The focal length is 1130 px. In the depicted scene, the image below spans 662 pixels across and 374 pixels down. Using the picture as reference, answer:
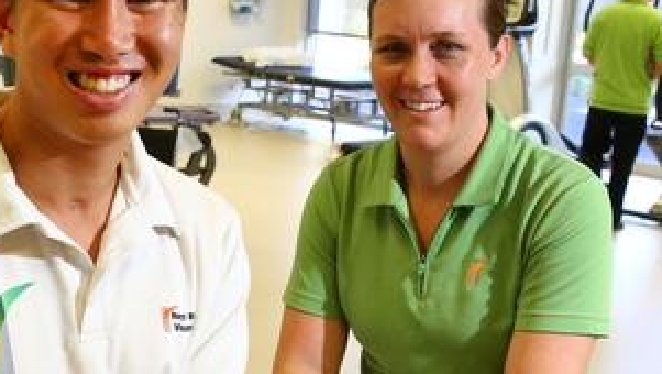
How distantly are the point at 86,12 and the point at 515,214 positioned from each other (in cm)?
70

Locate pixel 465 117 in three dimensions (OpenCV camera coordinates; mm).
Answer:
(181, -94, 1565)

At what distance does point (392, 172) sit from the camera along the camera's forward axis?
1.63m

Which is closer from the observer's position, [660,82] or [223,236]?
[223,236]

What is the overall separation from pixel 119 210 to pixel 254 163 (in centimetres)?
809

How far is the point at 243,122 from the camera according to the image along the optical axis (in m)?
11.6

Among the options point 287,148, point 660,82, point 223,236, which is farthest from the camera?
point 287,148

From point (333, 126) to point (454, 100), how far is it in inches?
366

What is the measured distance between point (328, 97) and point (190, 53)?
61.7 inches

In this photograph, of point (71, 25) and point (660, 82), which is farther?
point (660, 82)

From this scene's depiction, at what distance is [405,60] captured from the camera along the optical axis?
1.53 metres

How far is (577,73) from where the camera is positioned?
10476 mm

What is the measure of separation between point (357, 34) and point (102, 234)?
441 inches

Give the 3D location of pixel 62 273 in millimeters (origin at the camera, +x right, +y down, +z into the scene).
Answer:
(-258, 83, 1068)

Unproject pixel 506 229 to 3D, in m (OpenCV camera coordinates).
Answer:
(0.23, 0.06, 1.53)

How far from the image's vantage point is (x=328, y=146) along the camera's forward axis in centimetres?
1043

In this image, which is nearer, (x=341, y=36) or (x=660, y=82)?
(x=660, y=82)

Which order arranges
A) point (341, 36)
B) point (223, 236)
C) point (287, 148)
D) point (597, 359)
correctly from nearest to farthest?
point (223, 236), point (597, 359), point (287, 148), point (341, 36)

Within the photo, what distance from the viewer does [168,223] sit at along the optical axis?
3.84ft

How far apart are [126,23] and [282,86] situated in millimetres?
10809

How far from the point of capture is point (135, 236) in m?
1.13

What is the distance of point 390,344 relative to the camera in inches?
61.9

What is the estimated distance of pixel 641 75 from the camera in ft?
24.2
